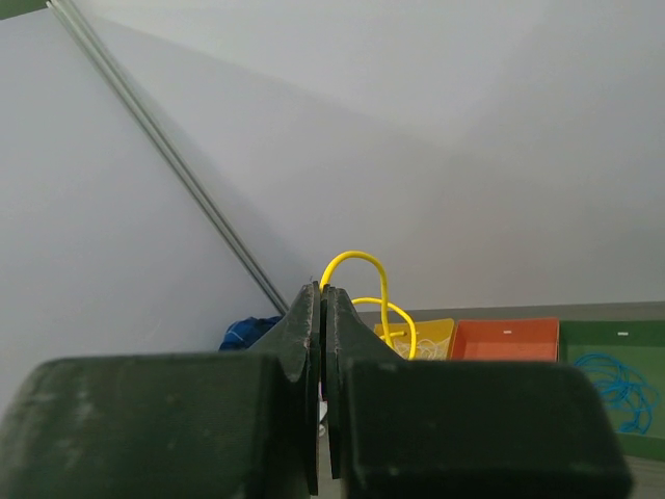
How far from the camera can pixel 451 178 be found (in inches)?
28.64

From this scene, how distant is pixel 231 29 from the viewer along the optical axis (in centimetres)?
71.0

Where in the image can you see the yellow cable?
(361,255)

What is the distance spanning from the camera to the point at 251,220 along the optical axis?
1027 mm

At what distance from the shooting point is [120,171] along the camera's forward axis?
876 mm

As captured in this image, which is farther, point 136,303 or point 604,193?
point 136,303

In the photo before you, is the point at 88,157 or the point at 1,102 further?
the point at 88,157

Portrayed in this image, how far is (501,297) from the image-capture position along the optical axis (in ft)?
2.839

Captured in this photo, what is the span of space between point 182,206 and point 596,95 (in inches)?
33.75

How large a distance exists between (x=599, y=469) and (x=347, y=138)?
763 mm

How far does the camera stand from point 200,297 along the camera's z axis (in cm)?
100.0

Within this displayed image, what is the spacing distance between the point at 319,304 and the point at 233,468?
0.297ft

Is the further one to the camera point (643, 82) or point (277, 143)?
point (277, 143)

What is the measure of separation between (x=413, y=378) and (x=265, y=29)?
0.765 metres

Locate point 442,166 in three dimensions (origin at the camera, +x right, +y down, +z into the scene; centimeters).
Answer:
(19.1, -14.6, 72.0)

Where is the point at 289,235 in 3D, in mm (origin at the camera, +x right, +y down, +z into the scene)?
(-110, -33, 1005)

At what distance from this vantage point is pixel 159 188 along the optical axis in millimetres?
946

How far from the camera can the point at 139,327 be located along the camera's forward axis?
2.859ft
